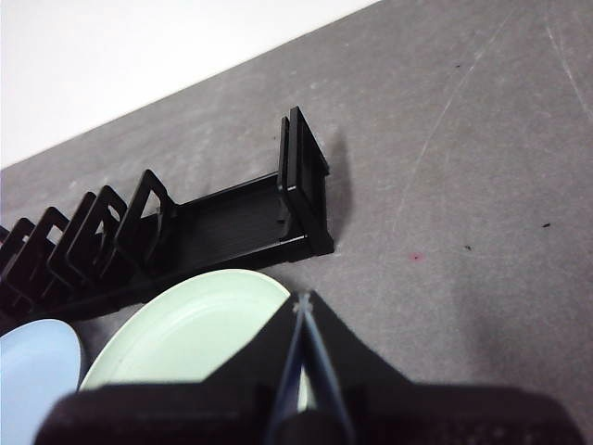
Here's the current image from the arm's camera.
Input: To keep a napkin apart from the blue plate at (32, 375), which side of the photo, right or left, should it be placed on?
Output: right
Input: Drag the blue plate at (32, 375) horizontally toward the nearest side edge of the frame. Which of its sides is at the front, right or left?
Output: left
